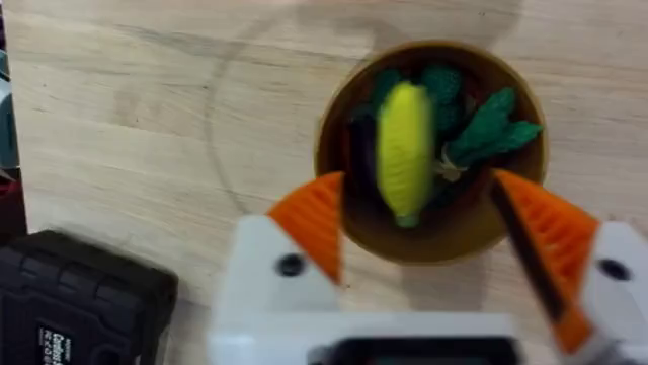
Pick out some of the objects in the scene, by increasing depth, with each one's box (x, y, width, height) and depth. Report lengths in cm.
1. green toy broccoli: [421, 65, 43, 68], 24.7 cm
2. brown bowl: [315, 41, 233, 224], 26.9 cm
3. black plastic case: [0, 231, 178, 134], 36.9 cm

